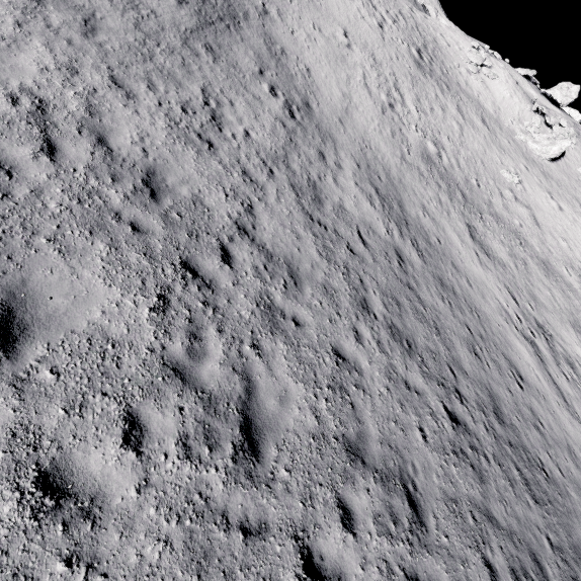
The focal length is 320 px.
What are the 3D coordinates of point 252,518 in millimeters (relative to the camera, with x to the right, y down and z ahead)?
(-597, 3610, 5258)

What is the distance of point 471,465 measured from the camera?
28.5 ft

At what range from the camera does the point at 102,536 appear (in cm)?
424

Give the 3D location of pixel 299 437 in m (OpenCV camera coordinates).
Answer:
(0.17, 2.86, 6.40)

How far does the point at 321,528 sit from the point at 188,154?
9.02 m

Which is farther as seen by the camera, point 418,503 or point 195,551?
point 418,503

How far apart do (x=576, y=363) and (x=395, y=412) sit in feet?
48.1

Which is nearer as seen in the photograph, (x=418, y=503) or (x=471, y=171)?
(x=418, y=503)

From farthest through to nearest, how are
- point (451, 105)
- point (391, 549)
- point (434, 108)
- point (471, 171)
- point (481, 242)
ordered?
point (451, 105)
point (434, 108)
point (471, 171)
point (481, 242)
point (391, 549)

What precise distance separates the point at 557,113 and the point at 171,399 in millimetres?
57325

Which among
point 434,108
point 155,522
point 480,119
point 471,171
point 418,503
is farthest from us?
point 480,119

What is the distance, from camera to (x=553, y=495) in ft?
32.8

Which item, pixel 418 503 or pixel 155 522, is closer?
pixel 155 522

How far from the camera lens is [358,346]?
342 inches

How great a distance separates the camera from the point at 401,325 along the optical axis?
33.8ft

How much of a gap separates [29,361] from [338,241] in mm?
8477

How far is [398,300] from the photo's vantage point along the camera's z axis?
10964 mm

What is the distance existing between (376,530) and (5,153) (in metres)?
9.94

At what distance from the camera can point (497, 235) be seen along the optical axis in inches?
795

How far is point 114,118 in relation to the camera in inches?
311

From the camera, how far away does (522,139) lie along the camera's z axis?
3129 centimetres

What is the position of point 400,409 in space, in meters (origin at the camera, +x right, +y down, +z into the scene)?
(2.81, 3.02, 8.33)

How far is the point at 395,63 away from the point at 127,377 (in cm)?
2849
